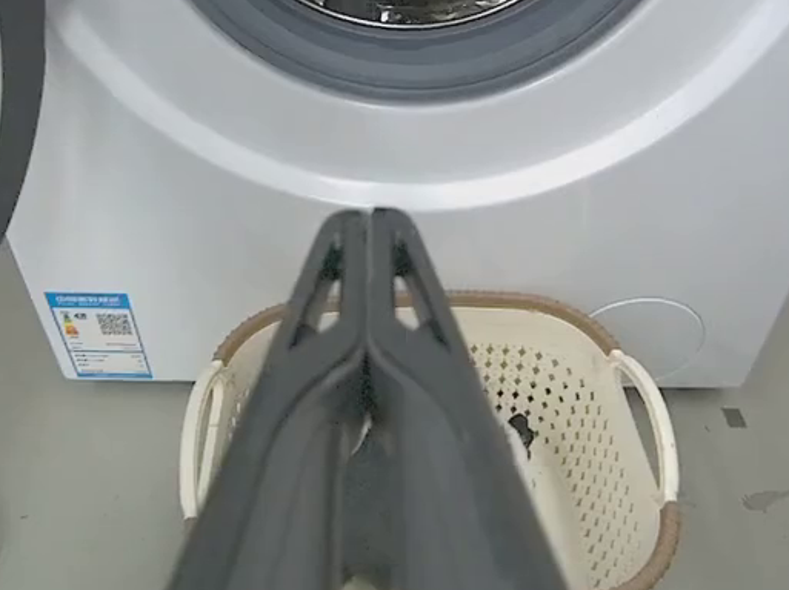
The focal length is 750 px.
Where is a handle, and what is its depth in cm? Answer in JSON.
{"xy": [629, 366], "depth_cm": 51.7}
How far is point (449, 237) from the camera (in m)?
0.551
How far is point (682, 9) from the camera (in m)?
0.459
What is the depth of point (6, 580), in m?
0.561
